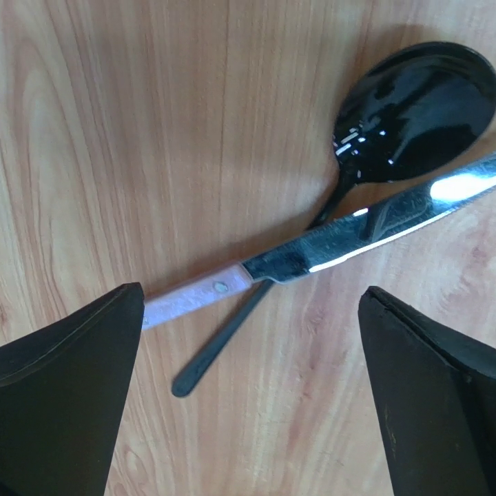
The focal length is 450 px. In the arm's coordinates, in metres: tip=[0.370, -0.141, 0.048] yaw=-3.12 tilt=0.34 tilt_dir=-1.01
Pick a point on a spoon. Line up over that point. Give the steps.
Spoon: at (417, 111)
Where the gripper would land: (261, 253)
Offset right in the picture ≈ 0.045 m
Offset up in the picture ≈ 0.059 m
Picture right, in the arm's axes = (cos(yaw), sin(yaw)) = (cos(-3.12), sin(-3.12)) = (-1.000, -0.022)
Picture up, in the arm's axes = (-sin(yaw), cos(yaw)) = (0.022, -1.000)
Move = offset right × picture right + offset up × picture up = 0.045 × (-1.000, -0.022) + 0.059 × (0.022, -1.000) = (-0.044, -0.060) m
New position = tip + move = (0.370, -0.141) + (-0.044, -0.060) = (0.326, -0.201) m
Distance to move = √((-0.044)² + (-0.060)²) = 0.074 m
Lined up before the move (within 0.02 m)? 0.074 ≥ 0.02, so no
